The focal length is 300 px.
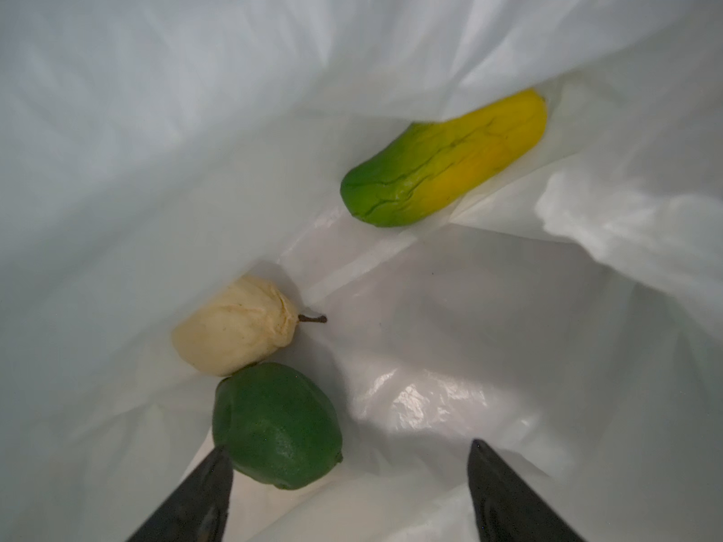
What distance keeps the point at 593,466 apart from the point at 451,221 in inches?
5.86

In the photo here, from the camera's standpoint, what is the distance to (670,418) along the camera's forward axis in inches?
6.22

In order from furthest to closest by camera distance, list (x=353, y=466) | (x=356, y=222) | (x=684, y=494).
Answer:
(x=356, y=222) → (x=353, y=466) → (x=684, y=494)

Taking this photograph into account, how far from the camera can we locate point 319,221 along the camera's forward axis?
24.9cm

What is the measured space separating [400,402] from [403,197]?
12.4 cm

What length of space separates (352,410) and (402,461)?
0.043 meters

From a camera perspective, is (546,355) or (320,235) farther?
(320,235)

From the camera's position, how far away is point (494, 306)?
0.634 feet

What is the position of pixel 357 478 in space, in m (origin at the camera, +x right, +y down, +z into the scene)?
(-0.003, 0.131, 0.201)

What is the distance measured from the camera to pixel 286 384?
0.615 ft

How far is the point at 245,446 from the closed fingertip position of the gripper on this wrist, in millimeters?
110

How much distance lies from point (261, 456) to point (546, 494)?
15.9cm

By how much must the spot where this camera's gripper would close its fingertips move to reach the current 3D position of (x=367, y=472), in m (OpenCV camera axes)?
(0.010, 0.072, 0.107)

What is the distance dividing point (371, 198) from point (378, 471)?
0.166m

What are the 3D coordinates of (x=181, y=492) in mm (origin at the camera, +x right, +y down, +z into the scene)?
(-43, 49, 68)

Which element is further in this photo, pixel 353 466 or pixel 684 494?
pixel 353 466

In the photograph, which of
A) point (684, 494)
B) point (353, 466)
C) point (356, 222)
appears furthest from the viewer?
point (356, 222)

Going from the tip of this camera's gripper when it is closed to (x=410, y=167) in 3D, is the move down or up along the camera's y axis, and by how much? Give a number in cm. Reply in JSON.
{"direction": "up", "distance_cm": 11.0}

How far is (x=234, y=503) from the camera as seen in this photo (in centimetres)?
23.0

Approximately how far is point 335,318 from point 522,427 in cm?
13.2

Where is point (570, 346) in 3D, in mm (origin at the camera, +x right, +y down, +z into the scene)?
(116, 40, 176)

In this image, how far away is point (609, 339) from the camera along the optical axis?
170 millimetres

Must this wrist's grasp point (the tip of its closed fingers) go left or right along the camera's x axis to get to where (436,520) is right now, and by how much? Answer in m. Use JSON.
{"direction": "right", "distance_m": 0.051}

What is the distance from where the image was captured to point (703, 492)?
0.149 metres

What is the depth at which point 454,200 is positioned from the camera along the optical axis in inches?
8.42

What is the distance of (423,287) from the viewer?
0.210 m

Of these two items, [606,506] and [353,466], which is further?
[353,466]
